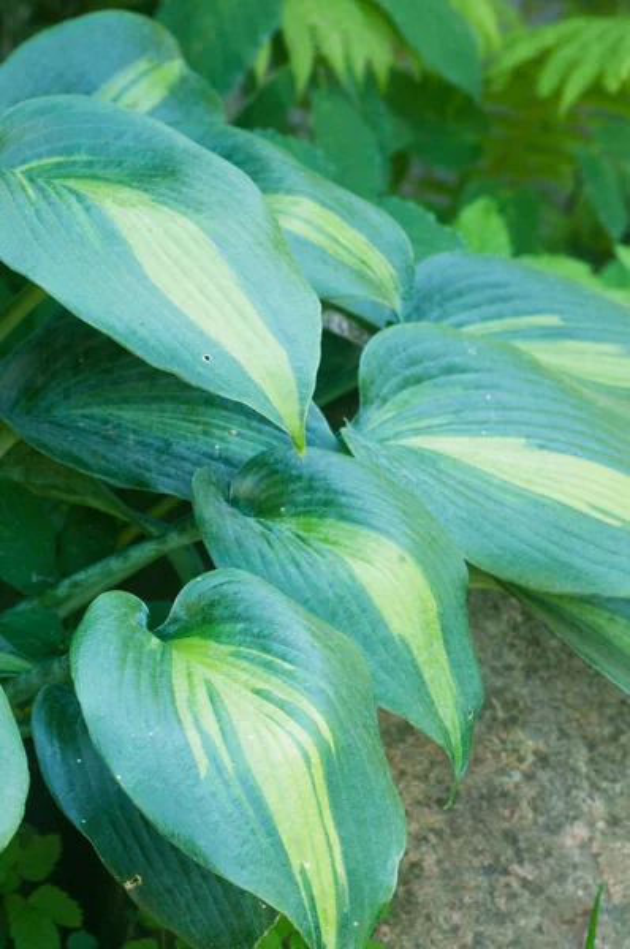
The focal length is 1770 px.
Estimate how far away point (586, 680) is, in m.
1.027
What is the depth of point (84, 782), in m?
0.785
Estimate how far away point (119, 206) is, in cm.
81.5
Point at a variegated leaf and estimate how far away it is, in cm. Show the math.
Pixel: (249, 747)
Edge pixels: (125, 595), (379, 908)
Size in pixels = sqrt((379 - 125)^2 + (908 - 595)^2) = 403 px
Real size ≈ 16.0 cm
Depth = focal length * real size / size in pixels = 1770 * 16.0 / 403 = 70.3 cm
